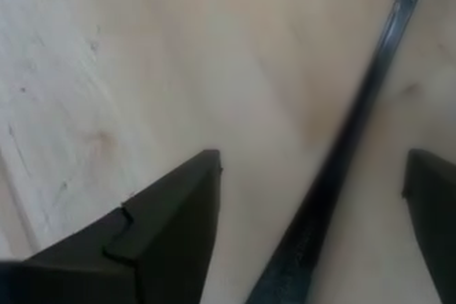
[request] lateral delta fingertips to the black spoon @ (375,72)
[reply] About 1.6 centimetres to the right, I think.
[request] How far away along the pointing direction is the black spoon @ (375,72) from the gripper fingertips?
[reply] 1.5 centimetres or so.
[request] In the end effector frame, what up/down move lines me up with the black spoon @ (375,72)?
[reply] Nudge it 2.0 centimetres up.
